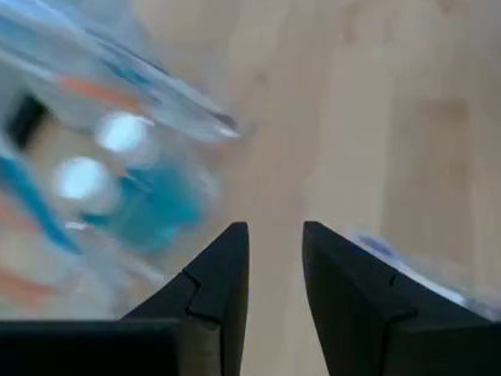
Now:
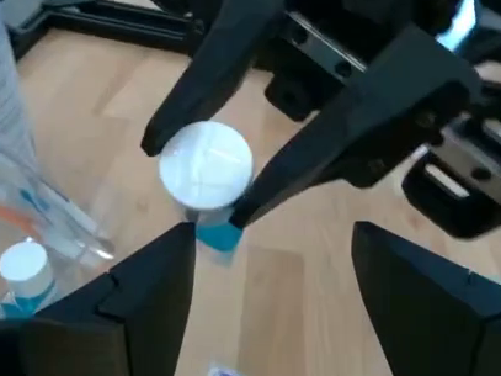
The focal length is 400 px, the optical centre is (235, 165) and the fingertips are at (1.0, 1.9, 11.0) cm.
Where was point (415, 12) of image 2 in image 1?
out of view
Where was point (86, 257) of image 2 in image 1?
[209, 135]
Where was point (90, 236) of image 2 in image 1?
[204, 111]
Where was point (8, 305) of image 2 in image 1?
[122, 178]
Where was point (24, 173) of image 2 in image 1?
[102, 43]
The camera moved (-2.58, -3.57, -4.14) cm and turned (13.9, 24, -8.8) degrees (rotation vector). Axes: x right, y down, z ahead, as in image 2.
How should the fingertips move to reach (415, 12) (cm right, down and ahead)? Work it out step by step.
Same point in image 1: out of view, so can't triangulate
Depth by eye ≈ 13.5 cm
Right of the camera = (x − centre x) × depth ÷ focal length = (415 − 235) × 13.5 ÷ 400 = 6.1 cm
Down from the camera = (y − centre y) × depth ÷ focal length = (12 − 165) × 13.5 ÷ 400 = -5.2 cm
Offset = (right, down, depth) − fingertips = (6.1, -5.2, 13.5) − (1.0, 1.9, 11.0) = (5.1, -7.1, 2.5) cm
Is that point where the fingertips would close? no
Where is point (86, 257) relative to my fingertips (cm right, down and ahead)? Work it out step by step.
Same point in image 1: (209, 135)
Lens distortion: small
Corrected for the turn = (209, 135) rotated by (-13.9, -24, 8.8) degrees = (21, 218)
Disparity in x = 21 − 86 = -65 px
Pixels from centre = 21 − 235 = -214 px
Depth = (focal length × move right − pixels from centre × move ahead) ÷ disparity = (400 × (-2.58) − (-214) × (-4.14)) ÷ (-65) = (-1032 − 885.96) ÷ (-65) = -1917.96 ÷ (-65) = 29.5 cm
Right of the camera = (x − centre x) × depth ÷ focal length = (86 − 235) × 29.5 ÷ 400 = -11.0 cm
Down from the camera = (y − centre y) × depth ÷ focal length = (257 − 165) × 29.5 ÷ 400 = 6.8 cm
Offset = (right, down, depth) − fingertips = (-11.0, 6.8, 29.5) − (1.0, 1.9, 11.0) = (-12.0, 4.9, 18.5) cm
Is that point where the fingertips would close? no
